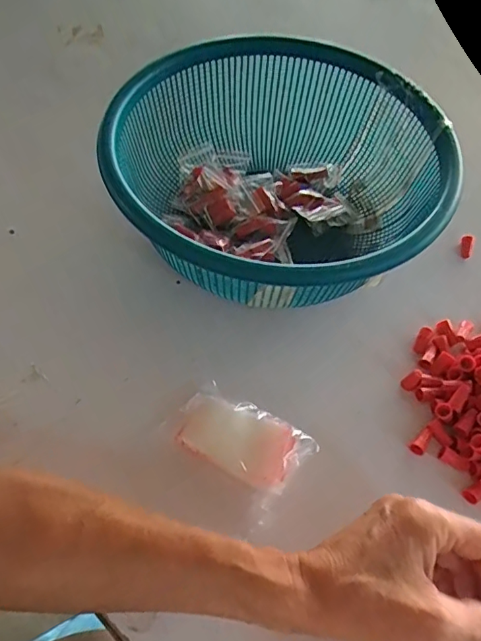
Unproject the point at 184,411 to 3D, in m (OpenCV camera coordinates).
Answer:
(-0.044, 0.071, 0.387)

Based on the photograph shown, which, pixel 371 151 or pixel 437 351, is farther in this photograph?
pixel 371 151

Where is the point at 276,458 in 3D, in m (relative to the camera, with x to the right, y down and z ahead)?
(0.026, 0.100, 0.361)

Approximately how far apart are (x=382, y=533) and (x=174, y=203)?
0.35 m

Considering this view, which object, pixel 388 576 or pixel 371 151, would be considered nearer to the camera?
pixel 388 576

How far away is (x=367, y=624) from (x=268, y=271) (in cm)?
21.1

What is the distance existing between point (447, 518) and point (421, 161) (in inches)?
12.90

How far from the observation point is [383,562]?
270 millimetres

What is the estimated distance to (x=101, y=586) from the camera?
0.28 metres

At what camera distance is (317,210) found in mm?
486

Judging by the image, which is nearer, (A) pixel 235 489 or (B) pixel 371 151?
(A) pixel 235 489

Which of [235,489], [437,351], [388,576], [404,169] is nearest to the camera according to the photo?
[388,576]

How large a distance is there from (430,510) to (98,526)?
0.620 ft

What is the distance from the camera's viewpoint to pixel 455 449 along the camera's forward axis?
384 millimetres

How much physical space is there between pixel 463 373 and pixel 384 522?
17.0 cm

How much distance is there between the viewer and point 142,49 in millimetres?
763

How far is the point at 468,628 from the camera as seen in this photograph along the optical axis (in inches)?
10.25

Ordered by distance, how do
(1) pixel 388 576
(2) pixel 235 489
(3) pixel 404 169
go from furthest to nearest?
(3) pixel 404 169 > (2) pixel 235 489 > (1) pixel 388 576

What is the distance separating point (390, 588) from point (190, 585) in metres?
0.11

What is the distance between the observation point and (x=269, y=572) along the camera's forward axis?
0.27 metres

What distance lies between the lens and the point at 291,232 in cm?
48.4

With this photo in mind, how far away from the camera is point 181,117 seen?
506mm

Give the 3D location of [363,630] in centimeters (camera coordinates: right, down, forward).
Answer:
(6.3, 16.1, 25.8)
